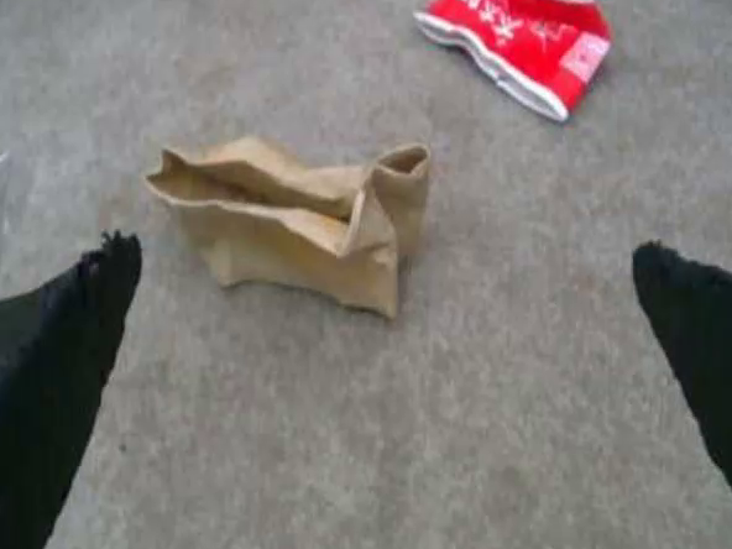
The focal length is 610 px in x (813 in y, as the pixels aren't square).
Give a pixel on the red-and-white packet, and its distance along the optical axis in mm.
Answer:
(516, 30), 527 mm

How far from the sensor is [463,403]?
1.164ft

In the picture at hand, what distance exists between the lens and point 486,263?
1.339ft

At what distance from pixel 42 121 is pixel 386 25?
337 mm

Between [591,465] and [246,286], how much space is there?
0.235 meters

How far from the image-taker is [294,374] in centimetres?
37.8

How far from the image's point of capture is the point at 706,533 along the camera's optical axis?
303mm

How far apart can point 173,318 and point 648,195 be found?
334 mm

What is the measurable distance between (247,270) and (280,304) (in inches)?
1.17

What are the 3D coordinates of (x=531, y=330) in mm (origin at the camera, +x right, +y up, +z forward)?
(101, -26, 377)

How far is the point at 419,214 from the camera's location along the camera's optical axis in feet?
1.252

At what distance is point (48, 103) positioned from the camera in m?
0.576

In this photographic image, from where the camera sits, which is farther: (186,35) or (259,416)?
(186,35)

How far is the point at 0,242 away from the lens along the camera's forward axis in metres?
0.474

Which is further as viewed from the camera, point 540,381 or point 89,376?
point 540,381

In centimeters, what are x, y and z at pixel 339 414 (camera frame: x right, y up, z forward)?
(-1.6, -6.2, 35.9)

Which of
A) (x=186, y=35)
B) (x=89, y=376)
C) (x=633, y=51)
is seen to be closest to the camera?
(x=89, y=376)

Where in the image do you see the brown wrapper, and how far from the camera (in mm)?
(298, 223), 350 mm

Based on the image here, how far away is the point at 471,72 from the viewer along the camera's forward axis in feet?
1.720
